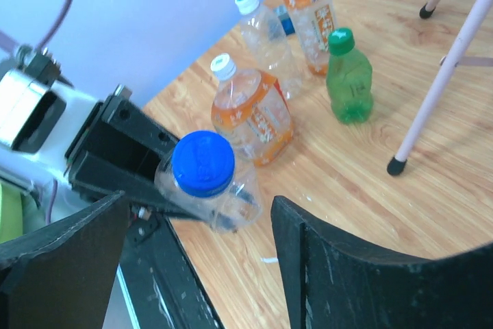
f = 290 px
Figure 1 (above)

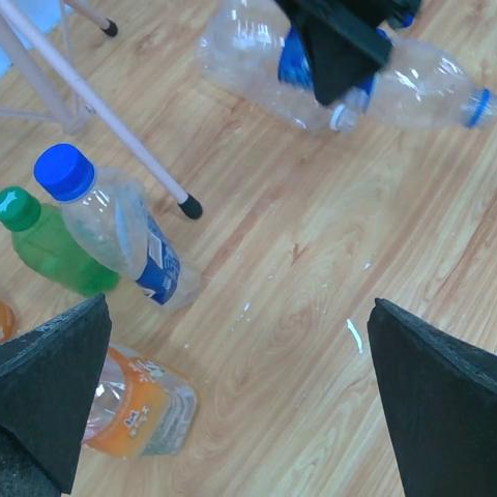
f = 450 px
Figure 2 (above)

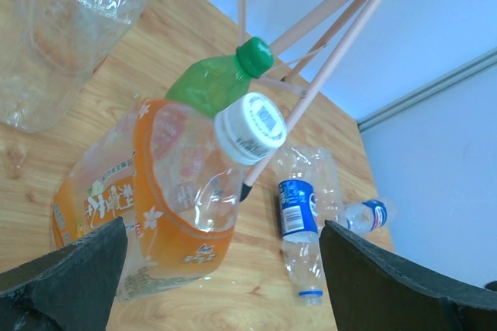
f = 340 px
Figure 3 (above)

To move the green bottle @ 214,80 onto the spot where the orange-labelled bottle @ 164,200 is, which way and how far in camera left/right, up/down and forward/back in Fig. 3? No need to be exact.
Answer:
Left by 19 millimeters, down by 101 millimeters, back by 129 millimeters.
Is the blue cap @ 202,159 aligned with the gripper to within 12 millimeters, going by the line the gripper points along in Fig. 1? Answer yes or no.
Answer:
No.
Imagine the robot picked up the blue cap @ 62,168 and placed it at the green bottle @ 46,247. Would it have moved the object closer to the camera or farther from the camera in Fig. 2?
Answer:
Farther.
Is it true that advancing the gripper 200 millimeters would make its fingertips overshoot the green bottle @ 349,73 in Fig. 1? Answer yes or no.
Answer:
No.
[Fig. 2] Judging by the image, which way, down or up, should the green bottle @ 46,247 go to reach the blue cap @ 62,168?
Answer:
Up.
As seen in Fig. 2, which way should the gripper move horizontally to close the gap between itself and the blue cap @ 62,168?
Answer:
Left.
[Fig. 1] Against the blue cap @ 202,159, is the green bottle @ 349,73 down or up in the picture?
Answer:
Up.
